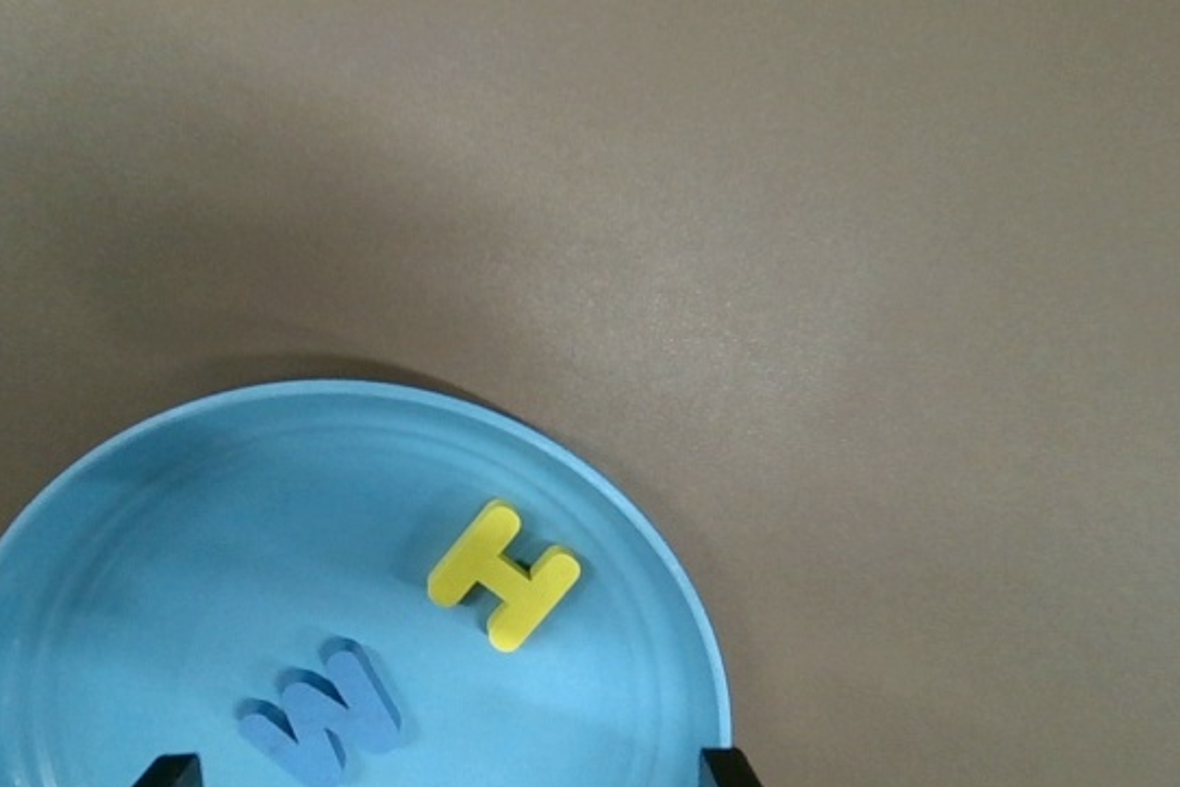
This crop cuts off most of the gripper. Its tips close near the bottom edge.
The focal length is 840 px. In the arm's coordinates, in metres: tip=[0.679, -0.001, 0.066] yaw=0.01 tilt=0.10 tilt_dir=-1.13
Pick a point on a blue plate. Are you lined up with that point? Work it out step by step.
Blue plate: at (266, 527)
Where the gripper would land: (456, 628)
Offset right in the picture ≈ -0.049 m
Offset up in the picture ≈ 0.030 m
Picture right, in the arm's axes = (cos(yaw), sin(yaw)) = (cos(0.01), sin(0.01)) = (1.000, 0.010)
Picture up, in the arm's axes = (-sin(yaw), cos(yaw)) = (-0.010, 1.000)
Move = offset right × picture right + offset up × picture up = -0.049 × (1.000, 0.010) + 0.030 × (-0.010, 1.000) = (-0.049, 0.030) m
New position = tip + move = (0.679, -0.001) + (-0.049, 0.030) = (0.630, 0.029) m
Length of the move = √((-0.049)² + 0.030²) = 0.057 m
Lined up (within 0.02 m)? 0.057 ≥ 0.02, so no
